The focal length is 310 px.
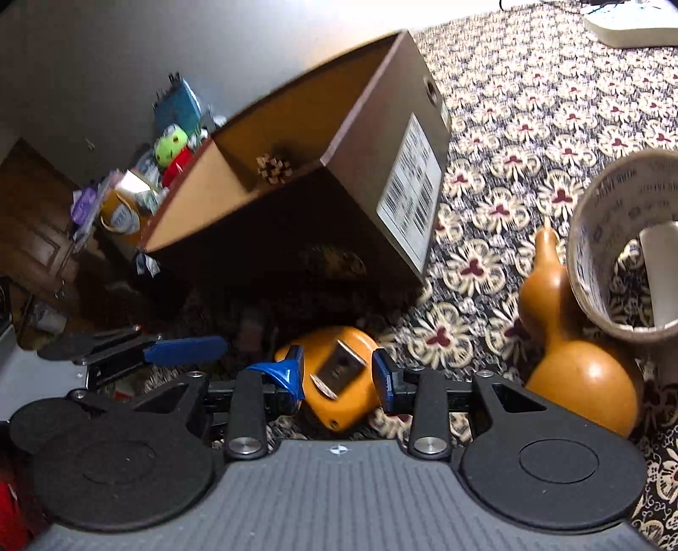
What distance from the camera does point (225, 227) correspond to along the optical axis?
17.6 cm

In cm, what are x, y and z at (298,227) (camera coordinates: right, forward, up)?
(-2.1, 16.4, 2.5)

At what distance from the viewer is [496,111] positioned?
248 millimetres

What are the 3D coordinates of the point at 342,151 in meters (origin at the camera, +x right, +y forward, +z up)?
(0.001, 0.136, 0.056)

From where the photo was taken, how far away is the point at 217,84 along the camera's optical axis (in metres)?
0.751

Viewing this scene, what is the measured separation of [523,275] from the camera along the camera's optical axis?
0.166 m

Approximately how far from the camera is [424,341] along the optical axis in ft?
0.610

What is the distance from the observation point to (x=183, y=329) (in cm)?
37.3

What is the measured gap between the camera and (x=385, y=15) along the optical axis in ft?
1.572

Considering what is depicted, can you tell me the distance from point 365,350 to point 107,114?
4.893ft

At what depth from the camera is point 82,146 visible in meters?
1.240

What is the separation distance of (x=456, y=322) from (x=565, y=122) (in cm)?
20.1

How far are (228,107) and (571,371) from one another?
3.298ft

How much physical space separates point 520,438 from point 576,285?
7.9cm

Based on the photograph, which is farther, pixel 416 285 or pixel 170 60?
pixel 170 60

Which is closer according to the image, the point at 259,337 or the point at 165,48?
the point at 259,337

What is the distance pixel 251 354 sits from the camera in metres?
0.268

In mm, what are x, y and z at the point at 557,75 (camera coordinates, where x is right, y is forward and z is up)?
(230, 221, 211)

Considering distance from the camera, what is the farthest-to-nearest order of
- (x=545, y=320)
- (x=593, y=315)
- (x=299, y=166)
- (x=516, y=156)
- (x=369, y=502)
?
1. (x=299, y=166)
2. (x=516, y=156)
3. (x=545, y=320)
4. (x=593, y=315)
5. (x=369, y=502)

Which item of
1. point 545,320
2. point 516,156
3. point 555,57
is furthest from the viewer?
point 555,57

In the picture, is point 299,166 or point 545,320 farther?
point 299,166

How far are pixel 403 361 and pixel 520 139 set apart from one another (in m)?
0.203

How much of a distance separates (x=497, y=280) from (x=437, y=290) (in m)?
0.040
